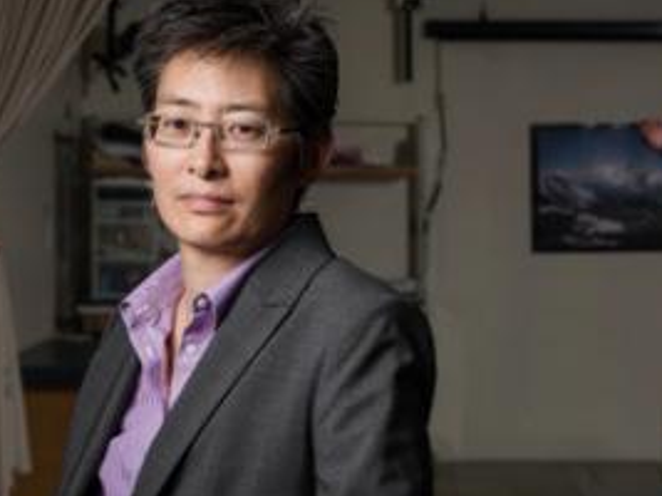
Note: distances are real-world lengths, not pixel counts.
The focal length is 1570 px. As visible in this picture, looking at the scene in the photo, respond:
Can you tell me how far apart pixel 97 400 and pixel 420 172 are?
7253 millimetres

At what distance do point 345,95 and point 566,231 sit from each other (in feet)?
4.76

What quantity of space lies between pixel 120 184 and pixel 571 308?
2580mm

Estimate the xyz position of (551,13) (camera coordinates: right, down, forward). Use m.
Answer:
(1.23, -1.31, 8.73)

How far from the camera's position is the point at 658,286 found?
8.71 meters

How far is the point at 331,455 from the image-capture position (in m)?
1.27

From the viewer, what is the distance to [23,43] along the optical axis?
544 centimetres

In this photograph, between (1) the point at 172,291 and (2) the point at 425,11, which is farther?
(2) the point at 425,11

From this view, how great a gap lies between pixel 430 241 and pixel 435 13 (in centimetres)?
128

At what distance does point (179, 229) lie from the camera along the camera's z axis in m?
1.40

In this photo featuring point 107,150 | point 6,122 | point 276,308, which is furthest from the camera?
point 107,150

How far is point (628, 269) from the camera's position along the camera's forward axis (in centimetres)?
873

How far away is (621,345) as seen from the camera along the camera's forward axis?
8740 millimetres

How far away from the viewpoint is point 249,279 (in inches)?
54.9

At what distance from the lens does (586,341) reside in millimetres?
8755

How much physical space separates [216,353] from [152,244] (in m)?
7.18

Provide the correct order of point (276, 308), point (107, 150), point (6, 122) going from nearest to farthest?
point (276, 308) < point (6, 122) < point (107, 150)

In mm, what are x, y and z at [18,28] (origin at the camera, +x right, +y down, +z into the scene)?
(-1056, -744, 5429)

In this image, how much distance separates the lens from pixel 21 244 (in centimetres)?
743

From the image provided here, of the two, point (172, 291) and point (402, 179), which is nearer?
point (172, 291)

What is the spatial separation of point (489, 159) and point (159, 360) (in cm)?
736

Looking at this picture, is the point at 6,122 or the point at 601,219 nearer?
the point at 6,122

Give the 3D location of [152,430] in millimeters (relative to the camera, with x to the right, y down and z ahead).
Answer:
(-166, 170, 1477)
